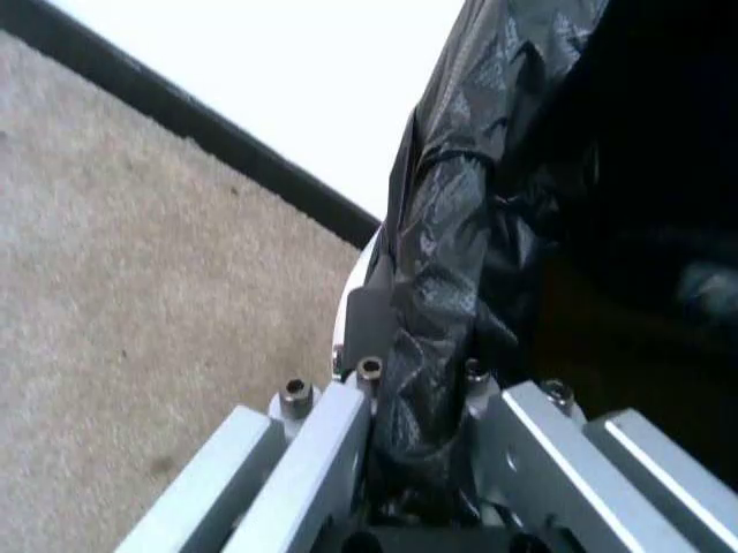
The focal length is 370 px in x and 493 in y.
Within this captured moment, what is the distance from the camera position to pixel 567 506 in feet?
0.217

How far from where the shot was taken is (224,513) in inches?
2.62

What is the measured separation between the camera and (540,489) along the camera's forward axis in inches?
2.86

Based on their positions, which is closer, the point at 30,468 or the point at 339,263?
the point at 30,468

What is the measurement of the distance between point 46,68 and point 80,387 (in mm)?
320

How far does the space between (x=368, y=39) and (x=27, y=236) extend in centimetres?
37.9

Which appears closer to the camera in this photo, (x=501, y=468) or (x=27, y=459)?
(x=501, y=468)

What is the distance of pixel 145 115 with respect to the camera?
49.1 cm

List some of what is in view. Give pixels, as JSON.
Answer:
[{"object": "cream bin wall", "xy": [360, 274]}, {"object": "bag", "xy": [444, 346]}]

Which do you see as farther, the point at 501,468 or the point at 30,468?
the point at 30,468

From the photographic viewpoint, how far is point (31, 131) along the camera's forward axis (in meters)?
0.409

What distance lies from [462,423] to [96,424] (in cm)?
35.9

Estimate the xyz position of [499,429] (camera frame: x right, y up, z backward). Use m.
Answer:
(0.029, -0.025, -0.084)

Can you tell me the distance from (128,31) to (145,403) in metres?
0.332

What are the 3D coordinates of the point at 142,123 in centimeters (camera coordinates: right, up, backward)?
(-29.7, 15.1, -48.5)

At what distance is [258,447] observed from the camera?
0.250 ft

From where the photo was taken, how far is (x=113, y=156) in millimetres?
445

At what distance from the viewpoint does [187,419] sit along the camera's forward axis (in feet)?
1.191
